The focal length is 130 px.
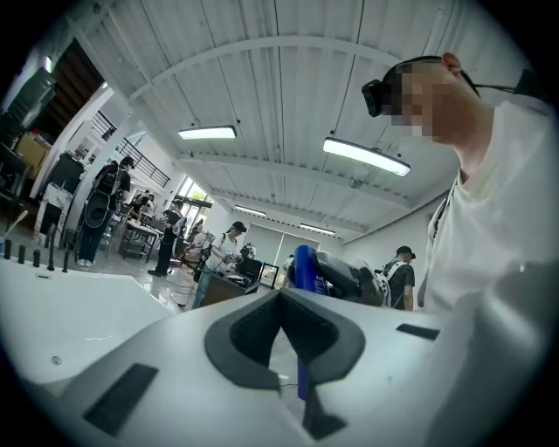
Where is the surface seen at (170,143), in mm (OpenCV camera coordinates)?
(-2583, -1917, 2351)

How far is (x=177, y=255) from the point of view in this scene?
223.3 cm

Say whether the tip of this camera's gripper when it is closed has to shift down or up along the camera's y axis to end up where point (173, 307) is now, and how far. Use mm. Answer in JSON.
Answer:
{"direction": "down", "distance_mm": 1148}

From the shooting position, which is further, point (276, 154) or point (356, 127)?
point (276, 154)

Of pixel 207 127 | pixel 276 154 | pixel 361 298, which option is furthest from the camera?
pixel 276 154

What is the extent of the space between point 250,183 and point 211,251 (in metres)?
2.327

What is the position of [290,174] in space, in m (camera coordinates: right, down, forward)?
(0.217, -0.893, 2.305)

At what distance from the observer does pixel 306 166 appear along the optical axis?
7.496ft

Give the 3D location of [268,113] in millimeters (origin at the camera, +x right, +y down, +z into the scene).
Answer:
(-133, -1480, 1479)

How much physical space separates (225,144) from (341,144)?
208.5cm

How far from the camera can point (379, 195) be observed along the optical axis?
2.074 metres

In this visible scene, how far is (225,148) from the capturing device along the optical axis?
92.77 inches

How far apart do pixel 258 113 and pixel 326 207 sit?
9.090ft

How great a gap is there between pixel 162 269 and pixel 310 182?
3654 mm

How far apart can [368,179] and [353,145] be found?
3.507ft

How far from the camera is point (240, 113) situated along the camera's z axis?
5.043 feet

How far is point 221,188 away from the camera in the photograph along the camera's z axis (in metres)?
4.284

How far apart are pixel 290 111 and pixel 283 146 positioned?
24.83 inches

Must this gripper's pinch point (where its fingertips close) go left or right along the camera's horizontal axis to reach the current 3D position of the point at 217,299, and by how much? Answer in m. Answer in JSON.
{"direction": "left", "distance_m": 0.707}

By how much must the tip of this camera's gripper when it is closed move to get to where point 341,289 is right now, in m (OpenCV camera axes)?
(0.082, 0.042, 0.058)

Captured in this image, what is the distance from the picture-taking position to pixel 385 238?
9.630ft

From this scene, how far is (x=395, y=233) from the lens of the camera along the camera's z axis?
262.8 centimetres

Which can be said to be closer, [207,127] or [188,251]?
[207,127]

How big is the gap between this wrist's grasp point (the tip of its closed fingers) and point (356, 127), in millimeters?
1978

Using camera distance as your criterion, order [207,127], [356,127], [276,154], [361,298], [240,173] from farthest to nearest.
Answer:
[240,173] → [276,154] → [207,127] → [356,127] → [361,298]

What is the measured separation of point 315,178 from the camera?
7.331 ft

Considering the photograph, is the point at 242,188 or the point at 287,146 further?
the point at 242,188
